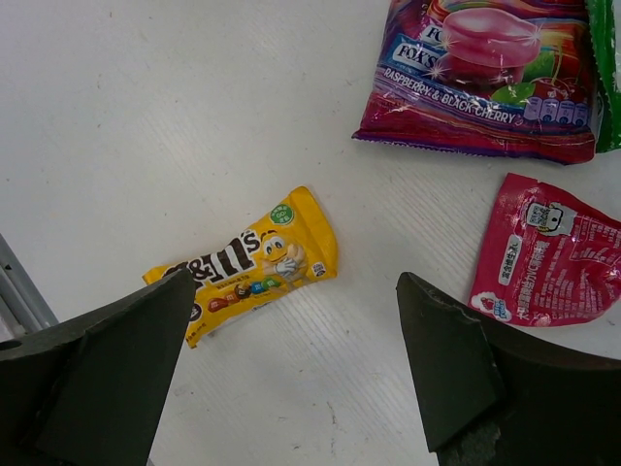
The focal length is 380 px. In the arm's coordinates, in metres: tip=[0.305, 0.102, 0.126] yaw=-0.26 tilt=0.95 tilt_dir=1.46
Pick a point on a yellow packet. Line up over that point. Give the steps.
Yellow packet: at (287, 251)
Where the gripper would land: (334, 271)
Offset right in the image ≈ -0.028 m
Offset up in the image ≈ 0.013 m
Image right, in the arm's axes = (cos(yaw), sin(yaw)) = (cos(-0.26), sin(-0.26)) = (0.966, -0.257)
Image up, in the arm's axes = (-sin(yaw), cos(yaw)) = (0.257, 0.966)
Move = offset right * image right + offset up * image up = -0.028 * (0.966, -0.257) + 0.013 * (0.257, 0.966) = (-0.024, 0.020) m
Target = tip + move = (0.305, 0.102) + (-0.024, 0.020) = (0.281, 0.122) m
Length of the move = sqrt((-0.024)^2 + 0.020^2) = 0.031 m
Lined up before the move (within 0.02 m)? 0.031 >= 0.02, so no
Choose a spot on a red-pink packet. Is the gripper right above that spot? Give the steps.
Red-pink packet: at (548, 271)
Where the gripper would land: (334, 271)
Offset right in the image ≈ 0.126 m
Offset up in the image ≈ 0.001 m
Image right, in the arm's axes = (cos(yaw), sin(yaw)) = (cos(-0.26), sin(-0.26)) = (0.966, -0.257)
Image up, in the arm's axes = (-sin(yaw), cos(yaw)) = (0.257, 0.966)
Move = offset right * image right + offset up * image up = 0.126 * (0.966, -0.257) + 0.001 * (0.257, 0.966) = (0.122, -0.031) m
Target = tip + move = (0.305, 0.102) + (0.122, -0.031) = (0.427, 0.071) m
Length of the move = sqrt(0.122^2 + (-0.031)^2) = 0.126 m
Lined up (within 0.02 m)? 0.126 >= 0.02, so no
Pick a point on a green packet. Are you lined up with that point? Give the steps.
Green packet: at (600, 21)
Where the gripper would land: (334, 271)
Offset right in the image ≈ 0.141 m
Offset up in the image ≈ 0.130 m
Image right, in the arm's axes = (cos(yaw), sin(yaw)) = (cos(-0.26), sin(-0.26)) = (0.966, -0.257)
Image up, in the arm's axes = (-sin(yaw), cos(yaw)) = (0.257, 0.966)
Move = offset right * image right + offset up * image up = 0.141 * (0.966, -0.257) + 0.130 * (0.257, 0.966) = (0.170, 0.089) m
Target = tip + move = (0.305, 0.102) + (0.170, 0.089) = (0.475, 0.191) m
Length of the move = sqrt(0.170^2 + 0.089^2) = 0.192 m
Lined up (within 0.02 m)? 0.192 >= 0.02, so no
